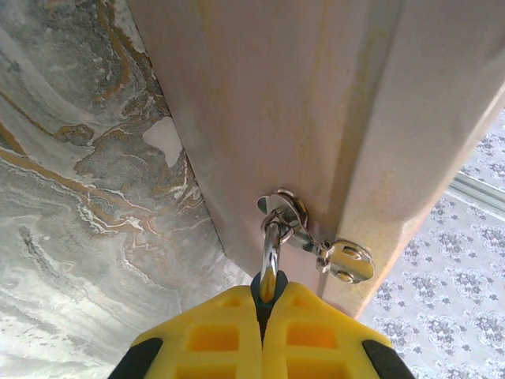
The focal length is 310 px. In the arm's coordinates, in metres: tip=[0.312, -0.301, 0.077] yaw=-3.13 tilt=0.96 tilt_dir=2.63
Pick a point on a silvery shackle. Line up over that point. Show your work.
Silvery shackle: at (270, 254)
Spot straight below the gripper: (135, 205)
Error right in the picture ≈ 0.010 m
Error up in the picture ≈ 0.014 m (as if seen from straight overhead; perspective puts the point's pixel below the landing spot)
Picture right, in the arm's axes = (cos(yaw), sin(yaw)) = (cos(-3.13), sin(-3.13)) = (-1.000, -0.012)
Picture up, in the arm's axes = (-sin(yaw), cos(yaw)) = (0.012, -1.000)
Move = error right · picture right + error up · picture up = 0.010 · (-1.000, -0.012) + 0.014 · (0.012, -1.000) = (-0.010, -0.014) m
Goal = tip + move = (0.312, -0.301) + (-0.010, -0.014) = (0.302, -0.315) m
Length of the move = √((-0.010)² + (-0.014)²) = 0.017 m
Lined up to begin with (within 0.02 m)? 0.017 < 0.02, so yes
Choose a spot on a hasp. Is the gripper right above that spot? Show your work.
Hasp: at (286, 212)
Spot straight below the gripper: (135, 205)
Error right in the picture ≈ 0.023 m
Error up in the picture ≈ 0.017 m (as if seen from straight overhead; perspective puts the point's pixel below the landing spot)
Picture right, in the arm's axes = (cos(yaw), sin(yaw)) = (cos(-3.13), sin(-3.13)) = (-1.000, -0.012)
Picture up, in the arm's axes = (-sin(yaw), cos(yaw)) = (0.012, -1.000)
Move = error right · picture right + error up · picture up = 0.023 · (-1.000, -0.012) + 0.017 · (0.012, -1.000) = (-0.023, -0.017) m
Goal = tip + move = (0.312, -0.301) + (-0.023, -0.017) = (0.289, -0.318) m
Length of the move = √((-0.023)² + (-0.017)²) = 0.029 m
Lined up (within 0.02 m)? 0.029 ≥ 0.02, so no
